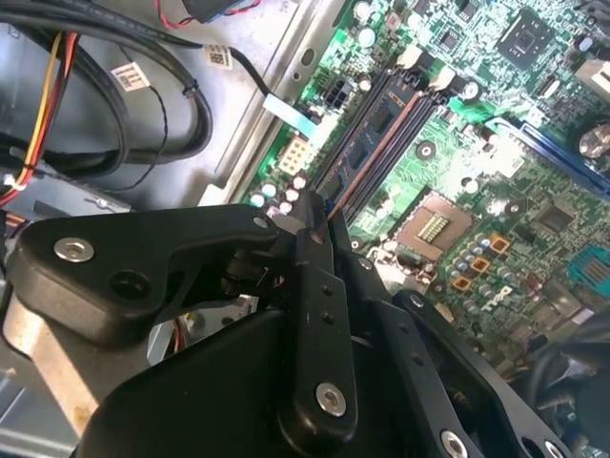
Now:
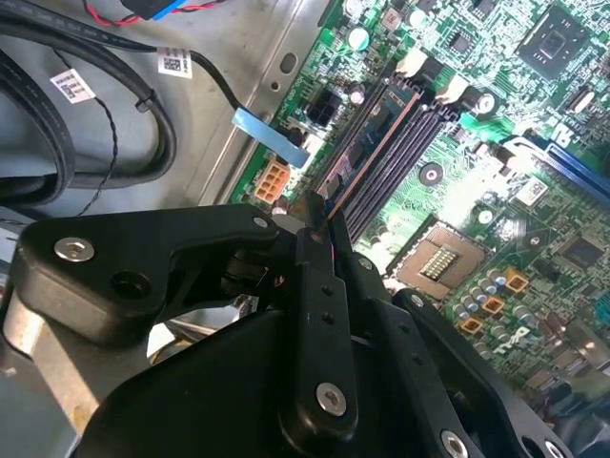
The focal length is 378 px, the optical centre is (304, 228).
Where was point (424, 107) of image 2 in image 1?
[420, 93]
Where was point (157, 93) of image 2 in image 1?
[199, 82]
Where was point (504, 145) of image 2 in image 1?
[486, 124]
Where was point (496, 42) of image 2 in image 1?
[478, 39]
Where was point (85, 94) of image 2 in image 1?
[140, 83]
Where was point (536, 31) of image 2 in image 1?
[511, 31]
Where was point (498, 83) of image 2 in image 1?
[480, 73]
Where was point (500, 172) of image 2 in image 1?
[484, 148]
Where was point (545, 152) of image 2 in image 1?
[520, 130]
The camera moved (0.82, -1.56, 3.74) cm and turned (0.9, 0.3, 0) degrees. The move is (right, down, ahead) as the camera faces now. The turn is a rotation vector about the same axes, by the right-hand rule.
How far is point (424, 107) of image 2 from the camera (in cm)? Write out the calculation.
In image 1: (420, 93)
Lens distortion: small
With the camera's turn undone = (420, 93) rotated by (-0.9, -0.3, 0) degrees = (417, 100)
Parallax in x = 417 - 424 = -7 px, too small to triangulate
Estimated depth: about 16.2 cm
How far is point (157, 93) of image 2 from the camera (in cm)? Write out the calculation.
In image 1: (199, 82)
Lens distortion: small
With the camera's turn undone = (199, 82) rotated by (-0.9, -0.3, 0) degrees = (197, 89)
Parallax in x = 197 - 157 = 40 px
Pixels from centre = 197 - 304 = -107 px
Depth = (focal length * move right - pixels from centre * move ahead) / parallax = (378 * 0.82 - (-107) * 3.74) / 40 = (309.96 - (-400.18)) / 40 = 710.14 / 40 = 17.8 cm
